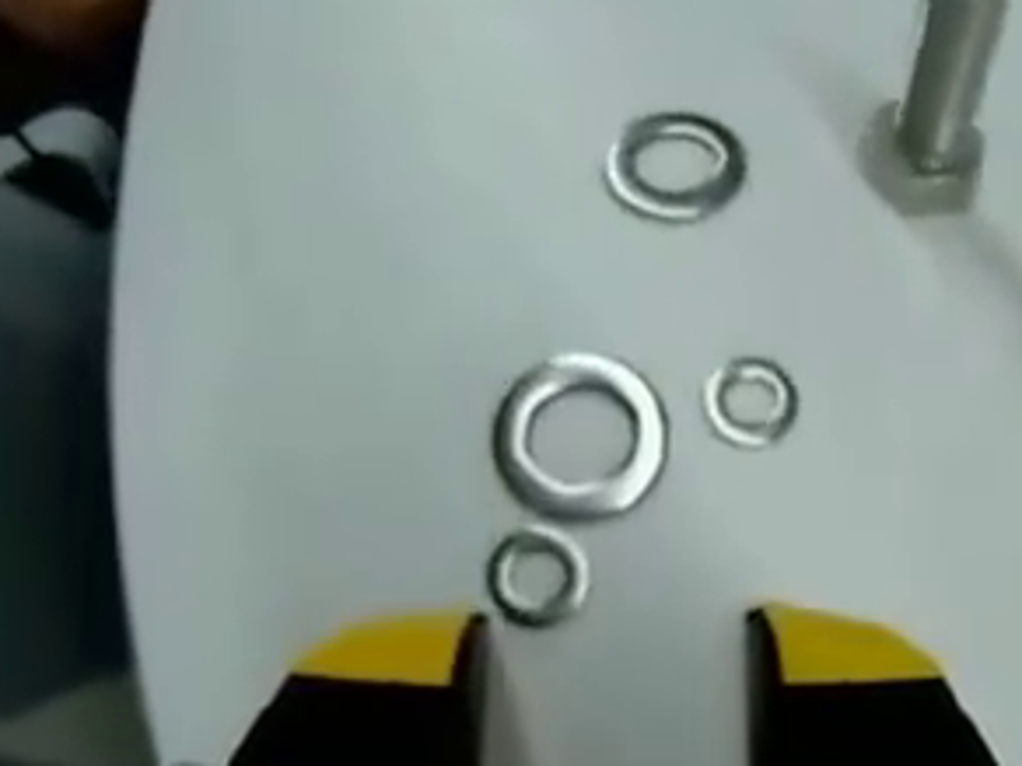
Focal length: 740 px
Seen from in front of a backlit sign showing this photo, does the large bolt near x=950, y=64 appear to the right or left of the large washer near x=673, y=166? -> Right
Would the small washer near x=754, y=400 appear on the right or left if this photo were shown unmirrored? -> Right
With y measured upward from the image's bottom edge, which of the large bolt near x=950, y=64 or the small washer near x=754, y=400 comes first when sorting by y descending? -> The large bolt
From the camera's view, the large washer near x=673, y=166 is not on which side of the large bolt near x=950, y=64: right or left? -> Right
